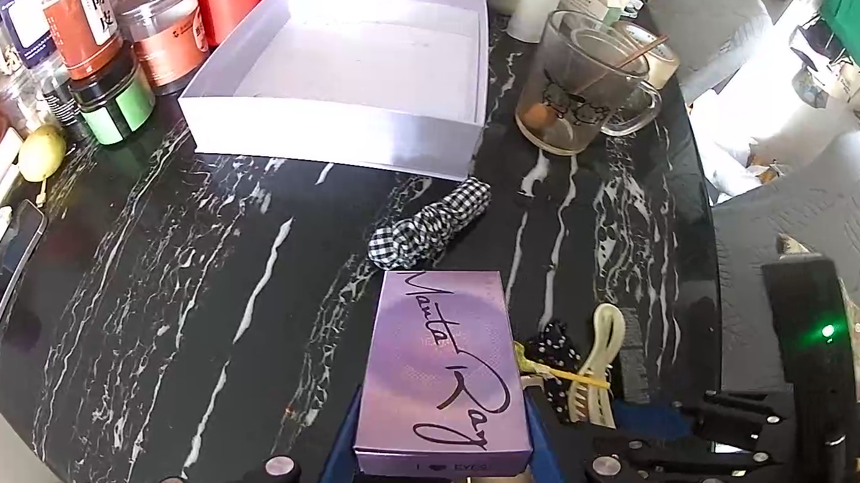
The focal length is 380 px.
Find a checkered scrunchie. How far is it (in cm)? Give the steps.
Position in the image: (435, 225)
Edge pixels: (421, 208), (444, 250)
Size in pixels = √((444 − 421)² + (250 − 208)²) = 48 px
Actual size ≈ 3.0 cm
Depth = focal length × actual size / size in pixels = 380 × 3.0 / 48 = 23.8 cm
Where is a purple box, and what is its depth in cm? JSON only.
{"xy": [444, 371], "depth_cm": 12.0}
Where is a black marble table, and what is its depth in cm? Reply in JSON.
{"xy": [162, 259], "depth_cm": 21.7}
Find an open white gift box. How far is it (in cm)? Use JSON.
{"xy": [354, 67], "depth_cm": 30.9}
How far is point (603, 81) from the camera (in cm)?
22.0
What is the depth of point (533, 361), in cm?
21.3
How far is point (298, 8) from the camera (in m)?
0.32
